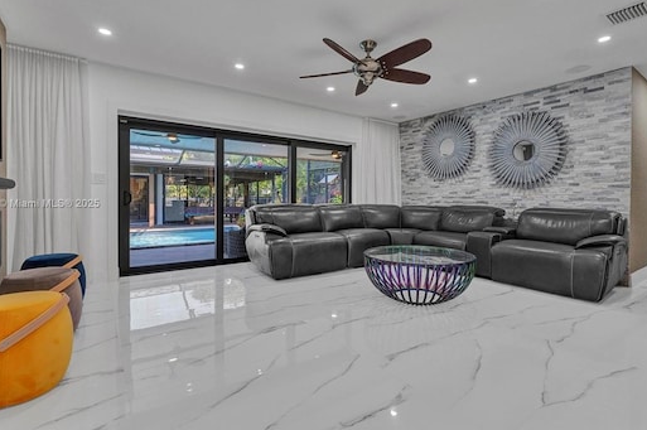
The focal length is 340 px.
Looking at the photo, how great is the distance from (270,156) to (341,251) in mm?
2088

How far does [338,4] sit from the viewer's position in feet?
8.41

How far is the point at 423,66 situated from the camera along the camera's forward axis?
3.73 m

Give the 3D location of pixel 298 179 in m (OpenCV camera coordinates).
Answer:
(-0.40, -0.59, 5.64)

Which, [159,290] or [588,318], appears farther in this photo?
[159,290]

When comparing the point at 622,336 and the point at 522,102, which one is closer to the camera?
the point at 622,336

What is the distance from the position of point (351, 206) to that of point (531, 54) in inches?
121

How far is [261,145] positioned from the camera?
5.30 m

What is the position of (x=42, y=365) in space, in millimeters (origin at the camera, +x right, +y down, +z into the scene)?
(-1294, 690, 1670)

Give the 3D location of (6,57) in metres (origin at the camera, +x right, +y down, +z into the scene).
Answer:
(-2.97, -1.49, 3.33)

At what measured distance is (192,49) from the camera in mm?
3452

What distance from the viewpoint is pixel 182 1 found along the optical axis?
8.56ft

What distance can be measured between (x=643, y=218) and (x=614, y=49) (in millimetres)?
2045

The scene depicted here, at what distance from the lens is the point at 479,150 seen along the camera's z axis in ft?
17.0

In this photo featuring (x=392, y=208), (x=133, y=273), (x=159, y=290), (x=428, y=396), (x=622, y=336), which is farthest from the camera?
(x=392, y=208)

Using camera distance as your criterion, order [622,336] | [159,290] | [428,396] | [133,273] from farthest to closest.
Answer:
1. [133,273]
2. [159,290]
3. [622,336]
4. [428,396]

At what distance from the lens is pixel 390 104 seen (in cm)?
527

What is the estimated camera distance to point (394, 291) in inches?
115

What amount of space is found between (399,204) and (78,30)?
5.25 metres

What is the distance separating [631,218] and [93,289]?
5786 millimetres

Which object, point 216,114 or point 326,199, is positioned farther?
point 326,199

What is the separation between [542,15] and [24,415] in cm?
407

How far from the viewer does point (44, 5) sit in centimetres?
273
